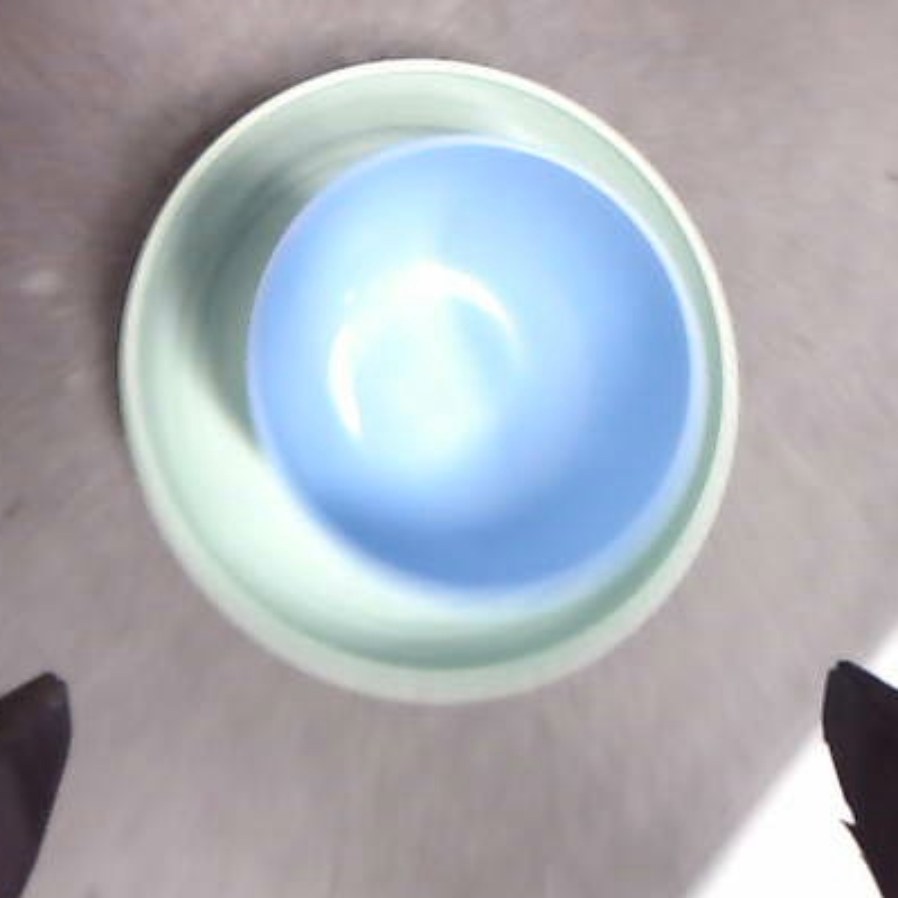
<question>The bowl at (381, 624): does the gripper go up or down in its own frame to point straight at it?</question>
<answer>Down.</answer>
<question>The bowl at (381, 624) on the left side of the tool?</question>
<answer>Yes.</answer>
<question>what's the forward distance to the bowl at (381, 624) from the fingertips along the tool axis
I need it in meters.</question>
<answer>0.182m.</answer>
